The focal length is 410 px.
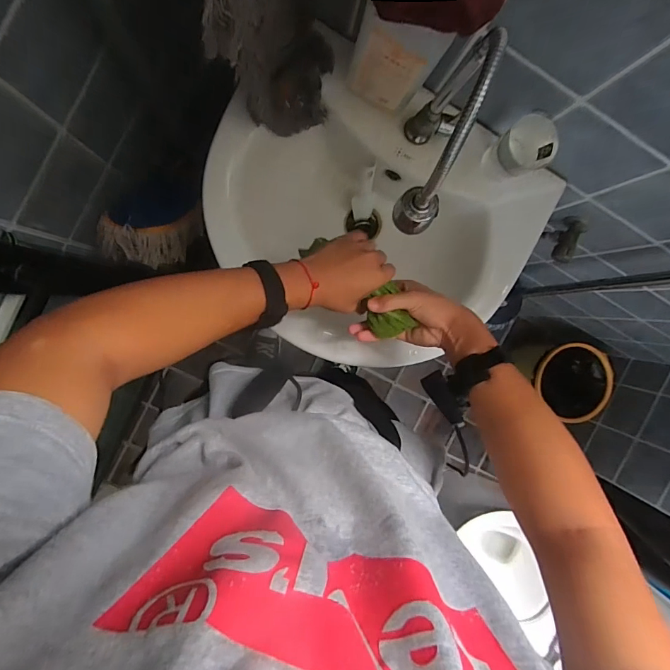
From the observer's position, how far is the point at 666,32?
389 millimetres

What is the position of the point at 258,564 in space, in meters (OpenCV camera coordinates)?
(-0.037, 0.112, 0.199)

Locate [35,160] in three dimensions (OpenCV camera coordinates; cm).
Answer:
(-40.5, -23.6, 55.3)

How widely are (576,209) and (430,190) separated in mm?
439

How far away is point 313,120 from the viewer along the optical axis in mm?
636

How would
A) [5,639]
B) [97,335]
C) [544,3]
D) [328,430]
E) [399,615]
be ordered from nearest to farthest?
[5,639], [399,615], [97,335], [328,430], [544,3]

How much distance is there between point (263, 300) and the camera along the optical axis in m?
0.419

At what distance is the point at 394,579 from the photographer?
232mm

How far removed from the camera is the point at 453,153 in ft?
1.261

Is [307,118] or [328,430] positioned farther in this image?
[307,118]

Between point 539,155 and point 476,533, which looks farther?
point 476,533

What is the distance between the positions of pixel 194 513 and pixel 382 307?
0.336m

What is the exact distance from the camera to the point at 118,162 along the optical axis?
738mm

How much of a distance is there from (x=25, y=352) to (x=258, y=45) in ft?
1.356

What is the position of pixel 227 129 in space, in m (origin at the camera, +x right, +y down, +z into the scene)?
(-0.158, -0.301, 0.599)

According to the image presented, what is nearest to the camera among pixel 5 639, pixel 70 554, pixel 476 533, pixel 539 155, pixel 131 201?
pixel 5 639

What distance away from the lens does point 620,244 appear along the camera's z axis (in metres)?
0.771

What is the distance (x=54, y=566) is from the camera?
180 mm

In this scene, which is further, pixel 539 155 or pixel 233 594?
pixel 539 155

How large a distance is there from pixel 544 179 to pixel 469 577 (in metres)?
0.628

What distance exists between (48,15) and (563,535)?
74.4cm

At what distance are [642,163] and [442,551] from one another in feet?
1.938

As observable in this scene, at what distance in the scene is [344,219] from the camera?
2.487 ft
